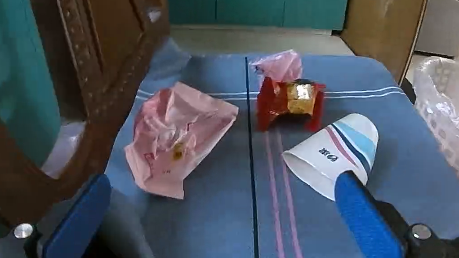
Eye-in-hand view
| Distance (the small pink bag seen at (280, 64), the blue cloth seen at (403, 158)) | 200 mm |
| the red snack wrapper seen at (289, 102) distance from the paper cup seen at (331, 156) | 104 mm |
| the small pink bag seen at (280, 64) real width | 37 mm |
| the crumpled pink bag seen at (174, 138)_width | 79 mm |
